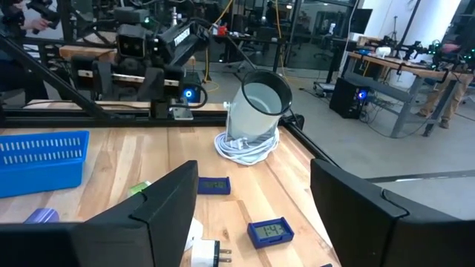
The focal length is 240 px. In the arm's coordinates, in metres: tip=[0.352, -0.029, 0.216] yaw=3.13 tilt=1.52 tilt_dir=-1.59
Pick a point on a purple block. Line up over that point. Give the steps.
Purple block: at (43, 215)
Going straight down, the gripper lands: below the picture
Gap right in the picture: about -0.249 m
Gap up in the picture: about 0.151 m
Picture right, in the arm's axes = (cos(yaw), sin(yaw)) = (cos(3.13), sin(3.13)) = (-1.000, 0.012)
Picture up, in the arm's axes = (-sin(yaw), cos(yaw)) = (-0.012, -1.000)
Move = gap right * picture right + gap up * picture up = -0.249 * (-1.000, 0.012) + 0.151 * (-0.012, -1.000) = (0.247, -0.154) m
Target = tip + move = (0.352, -0.029) + (0.247, -0.154) = (0.599, -0.183) m
Distance to move = sqrt(0.247^2 + (-0.154)^2) = 0.291 m
Already lined up (within 0.02 m)? 0.291 >= 0.02, so no
